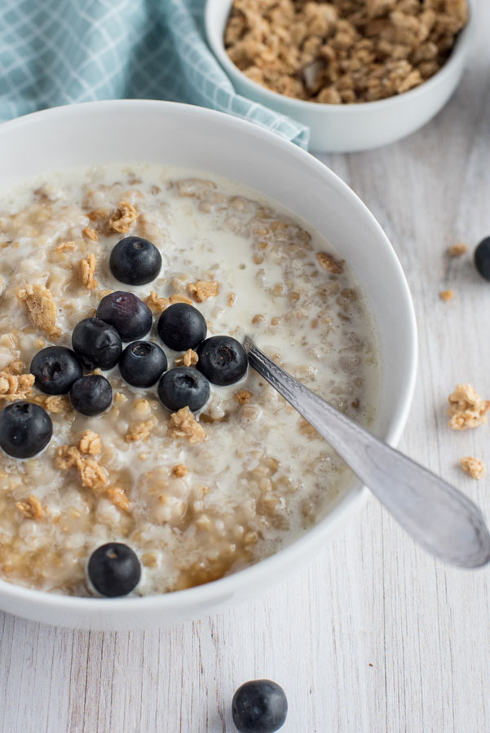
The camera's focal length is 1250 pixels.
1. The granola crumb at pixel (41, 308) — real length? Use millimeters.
Roughly 18 mm.
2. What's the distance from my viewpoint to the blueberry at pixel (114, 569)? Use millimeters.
Roughly 325 mm.
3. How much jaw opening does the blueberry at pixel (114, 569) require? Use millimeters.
Roughly 14 mm.
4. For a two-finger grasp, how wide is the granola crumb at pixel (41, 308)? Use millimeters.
Roughly 8 mm.
